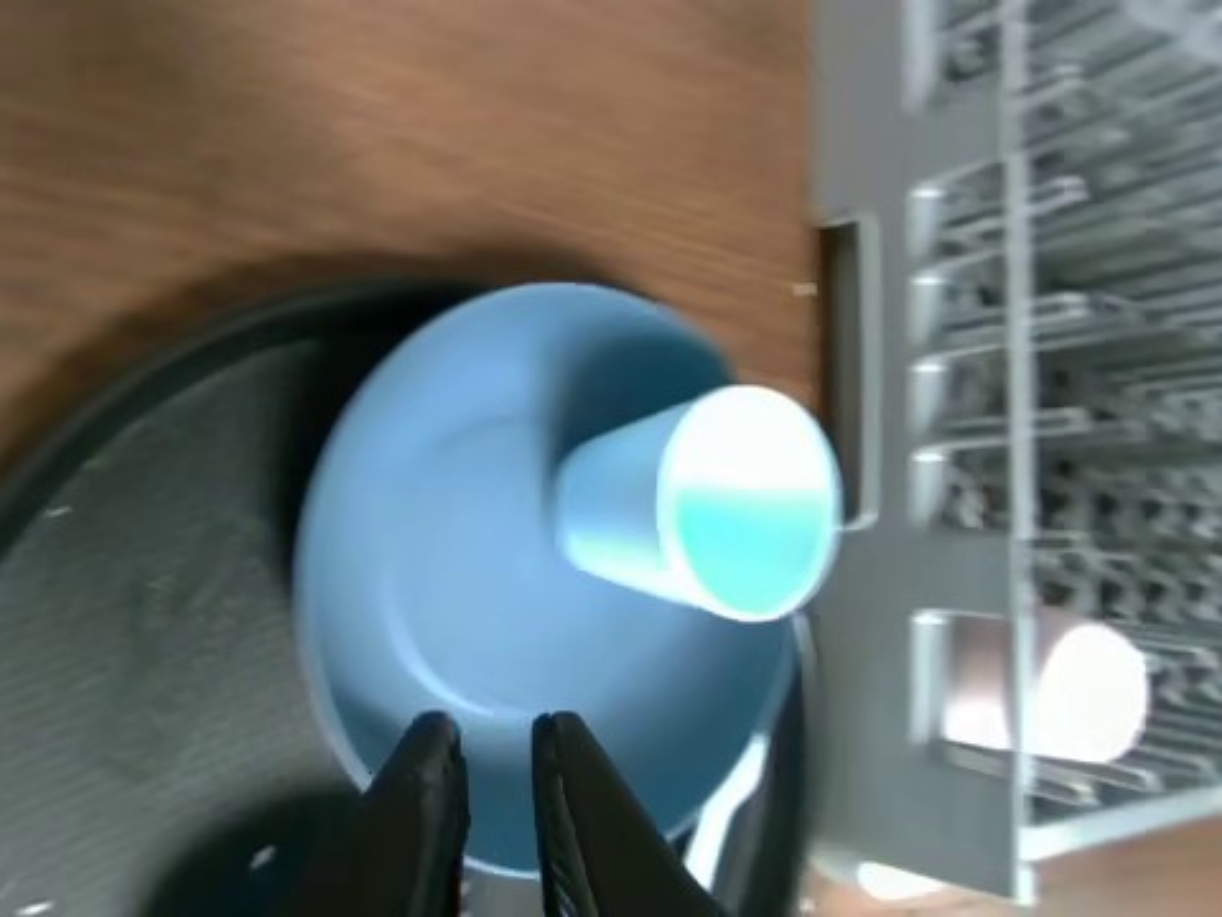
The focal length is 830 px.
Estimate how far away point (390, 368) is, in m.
0.256
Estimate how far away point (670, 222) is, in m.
0.377
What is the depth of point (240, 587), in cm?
27.8
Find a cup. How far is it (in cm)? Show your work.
Pixel: (701, 513)
Endpoints: (575, 451), (838, 531)
Apparent size = sqrt((838 - 575)^2 + (531 - 451)^2) = 275 px
Physical size ≈ 9.8 cm
Depth = focal length * physical size / apparent size = 830 * 9.8 / 275 = 29.6 cm
